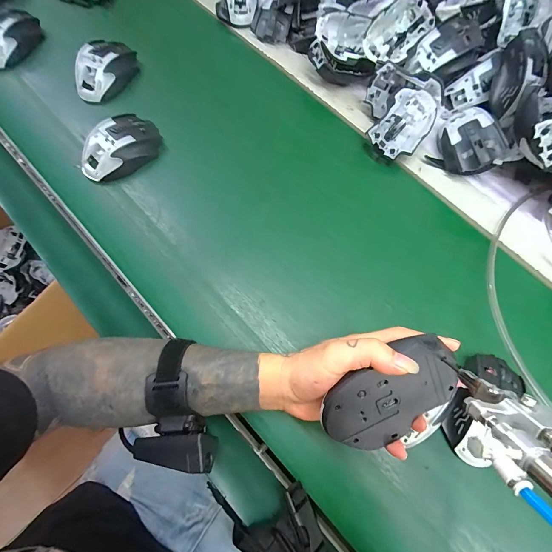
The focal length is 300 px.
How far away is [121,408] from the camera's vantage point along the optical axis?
0.839 ft

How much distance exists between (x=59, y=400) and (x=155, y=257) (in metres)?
0.188

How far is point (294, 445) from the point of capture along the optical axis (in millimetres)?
320

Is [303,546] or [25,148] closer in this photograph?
[303,546]

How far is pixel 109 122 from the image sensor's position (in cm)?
40.9

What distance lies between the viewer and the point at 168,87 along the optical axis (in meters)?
0.485

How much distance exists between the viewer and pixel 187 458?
24.9cm

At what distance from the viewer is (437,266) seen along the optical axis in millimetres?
406

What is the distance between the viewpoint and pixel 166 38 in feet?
1.683

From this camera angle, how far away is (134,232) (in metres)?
0.385

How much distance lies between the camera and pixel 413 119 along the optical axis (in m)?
0.446

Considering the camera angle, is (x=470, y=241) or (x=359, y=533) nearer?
(x=359, y=533)

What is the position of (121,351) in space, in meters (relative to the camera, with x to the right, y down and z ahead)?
(-0.139, 0.068, 0.266)

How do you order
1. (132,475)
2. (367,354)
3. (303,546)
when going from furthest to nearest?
(132,475) > (303,546) > (367,354)

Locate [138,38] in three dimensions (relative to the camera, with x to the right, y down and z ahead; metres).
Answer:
(-0.239, -0.411, 0.512)

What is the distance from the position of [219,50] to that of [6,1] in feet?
1.187

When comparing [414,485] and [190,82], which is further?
[190,82]

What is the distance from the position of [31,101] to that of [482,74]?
2.237ft

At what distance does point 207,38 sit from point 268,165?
0.282 m

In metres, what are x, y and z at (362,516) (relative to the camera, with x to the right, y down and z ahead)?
(0.086, 0.238, 0.293)

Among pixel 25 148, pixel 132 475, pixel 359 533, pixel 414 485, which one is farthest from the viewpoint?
pixel 25 148

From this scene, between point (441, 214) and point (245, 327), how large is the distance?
12.61 inches

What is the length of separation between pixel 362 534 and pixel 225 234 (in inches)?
14.19
